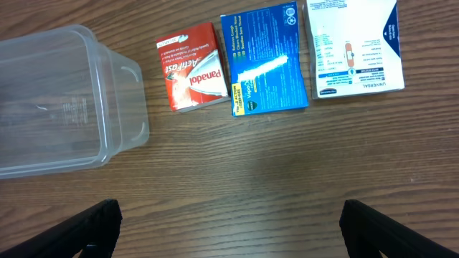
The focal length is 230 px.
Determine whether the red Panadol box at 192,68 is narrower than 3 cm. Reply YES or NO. NO
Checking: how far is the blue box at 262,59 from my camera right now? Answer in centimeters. It's about 24.6 cm away.
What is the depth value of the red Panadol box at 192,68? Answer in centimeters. The depth is 26.4 cm.
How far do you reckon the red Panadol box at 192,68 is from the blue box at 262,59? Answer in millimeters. Best guess: 78 mm.
